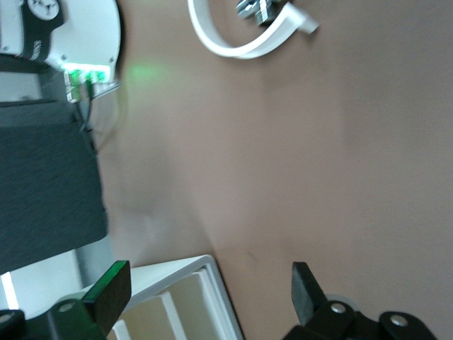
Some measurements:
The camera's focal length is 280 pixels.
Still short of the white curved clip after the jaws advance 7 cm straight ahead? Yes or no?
yes

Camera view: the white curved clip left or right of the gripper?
right

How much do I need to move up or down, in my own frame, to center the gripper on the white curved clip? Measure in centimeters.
18.8 cm up

